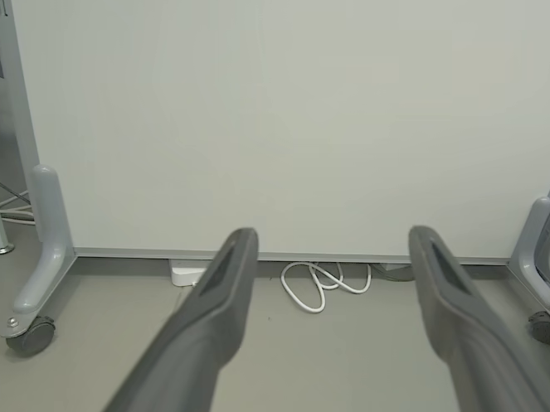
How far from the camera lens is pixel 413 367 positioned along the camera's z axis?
2.224 feet

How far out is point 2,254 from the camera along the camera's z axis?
92.8cm

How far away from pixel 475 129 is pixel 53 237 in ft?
2.588

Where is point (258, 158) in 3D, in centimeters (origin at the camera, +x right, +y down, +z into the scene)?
(-2.6, -8.3, 72.7)

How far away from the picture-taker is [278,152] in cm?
72.2

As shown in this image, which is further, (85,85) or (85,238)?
(85,238)

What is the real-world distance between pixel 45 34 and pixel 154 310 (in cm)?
48.2

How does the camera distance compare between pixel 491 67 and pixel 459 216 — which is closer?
pixel 491 67

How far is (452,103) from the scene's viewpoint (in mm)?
668

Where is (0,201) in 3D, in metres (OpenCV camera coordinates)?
(-0.680, -0.010, 1.121)

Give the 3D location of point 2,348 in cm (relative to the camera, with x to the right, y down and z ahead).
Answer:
(-43.4, 23.0, 71.2)

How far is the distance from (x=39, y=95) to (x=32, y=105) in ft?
0.070

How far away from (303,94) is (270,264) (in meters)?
0.410

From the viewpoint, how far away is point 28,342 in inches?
26.98

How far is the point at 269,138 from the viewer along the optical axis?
70.8cm

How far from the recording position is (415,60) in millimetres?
636

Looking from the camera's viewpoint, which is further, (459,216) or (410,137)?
(459,216)

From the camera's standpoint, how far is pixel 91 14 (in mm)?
620

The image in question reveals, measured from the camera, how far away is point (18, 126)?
706 mm

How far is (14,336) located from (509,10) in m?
0.920

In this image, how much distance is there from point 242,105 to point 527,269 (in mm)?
697
